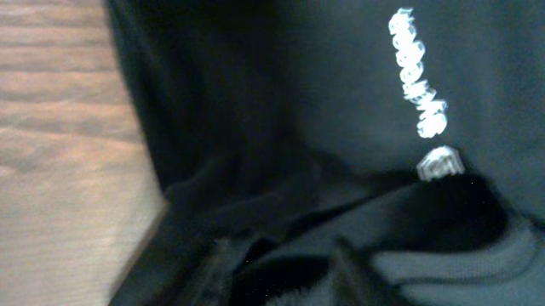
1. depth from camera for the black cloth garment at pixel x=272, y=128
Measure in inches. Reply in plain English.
The distance between the camera and the black cloth garment at pixel x=272, y=128 comes out to 5in.
